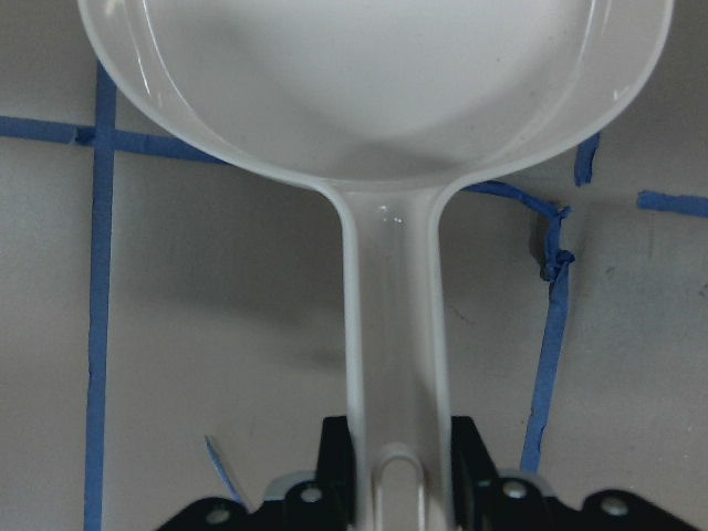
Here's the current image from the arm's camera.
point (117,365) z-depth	0.270 m
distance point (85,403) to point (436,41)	0.251 m
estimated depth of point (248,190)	0.256 m
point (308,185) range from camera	0.177 m
